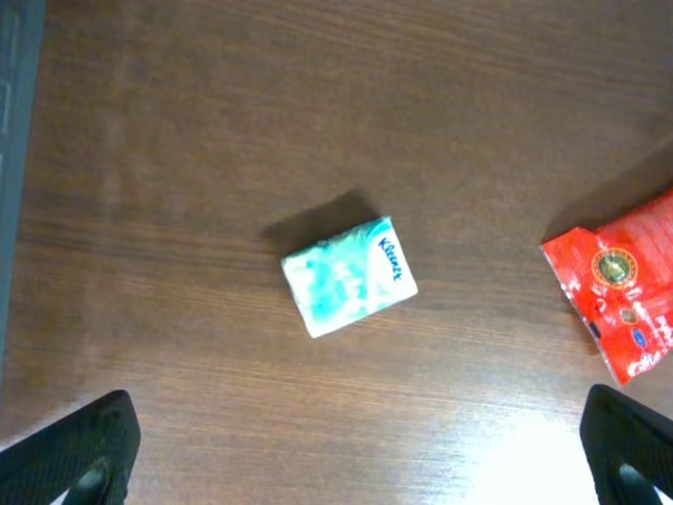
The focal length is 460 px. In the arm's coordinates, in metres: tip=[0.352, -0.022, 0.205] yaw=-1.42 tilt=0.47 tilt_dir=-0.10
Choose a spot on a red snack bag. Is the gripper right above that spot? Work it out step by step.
Red snack bag: at (652, 272)
Going straight down, the gripper lands at: (322, 306)
Gap right in the image ≈ 0.227 m
Gap up in the image ≈ 0.021 m
Image right, in the arm's axes = (cos(yaw), sin(yaw)) = (cos(-1.42), sin(-1.42)) = (0.150, -0.989)
Image up, in the arm's axes = (-sin(yaw), cos(yaw)) = (0.989, 0.150)
Move = gap right * image right + gap up * image up = 0.227 * (0.150, -0.989) + 0.021 * (0.989, 0.150) = (0.055, -0.221) m
Goal = tip + move = (0.352, -0.022) + (0.055, -0.221) = (0.407, -0.243) m
Length of the move = sqrt(0.055^2 + (-0.221)^2) = 0.228 m
Lined up (within 0.02 m)? 0.228 >= 0.02, so no
